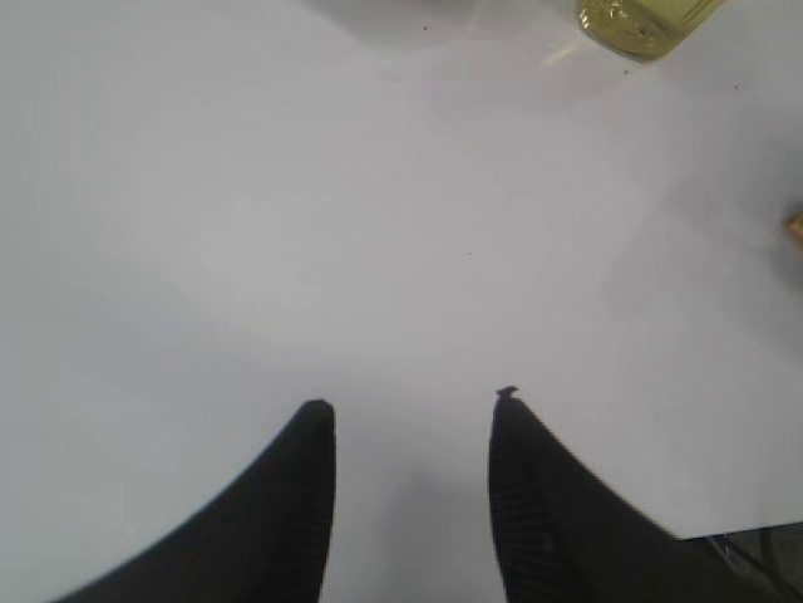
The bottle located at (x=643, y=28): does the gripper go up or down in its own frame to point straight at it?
Move up.

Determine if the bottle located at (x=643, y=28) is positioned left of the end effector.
Nope.

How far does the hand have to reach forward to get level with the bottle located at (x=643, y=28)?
It's 10.3 in.

